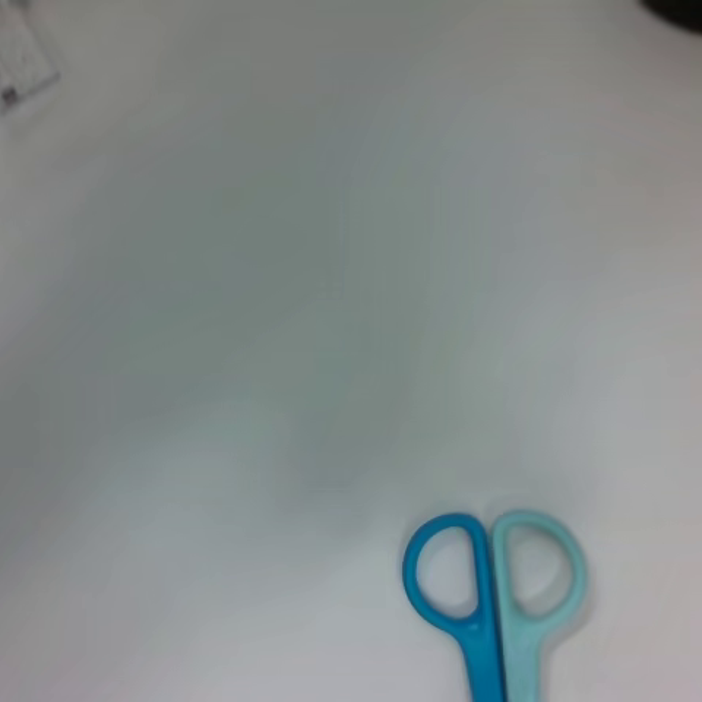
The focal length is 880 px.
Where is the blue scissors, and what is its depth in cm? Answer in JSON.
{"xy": [499, 636], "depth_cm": 26.0}
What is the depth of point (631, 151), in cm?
28.9
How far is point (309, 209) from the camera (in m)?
0.304
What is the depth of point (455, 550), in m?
0.267
